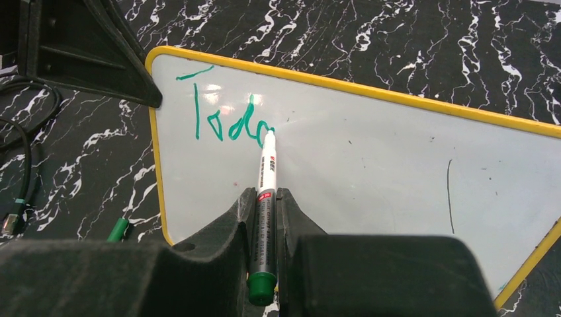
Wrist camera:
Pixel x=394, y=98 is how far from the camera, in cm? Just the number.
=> 16.6
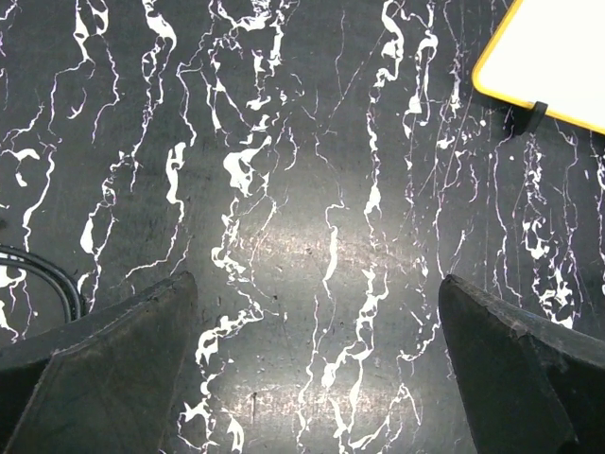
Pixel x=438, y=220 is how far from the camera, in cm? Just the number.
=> 39.4
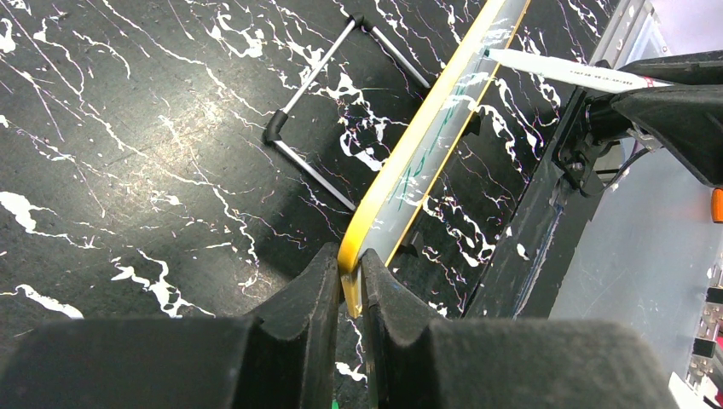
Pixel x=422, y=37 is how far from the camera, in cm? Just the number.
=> 37.4
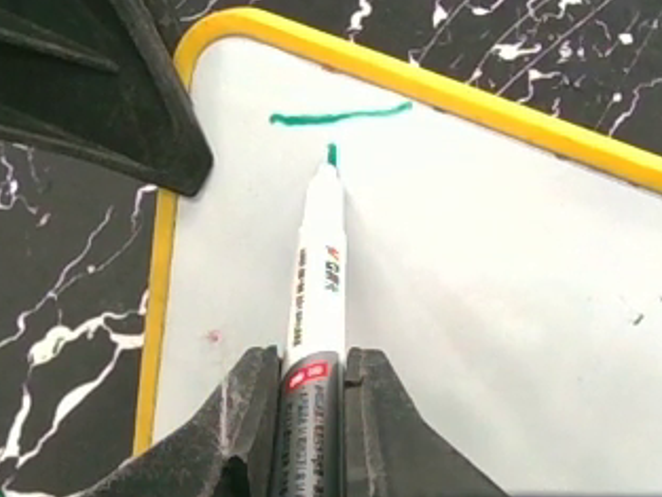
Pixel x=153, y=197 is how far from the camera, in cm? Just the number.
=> 42.1
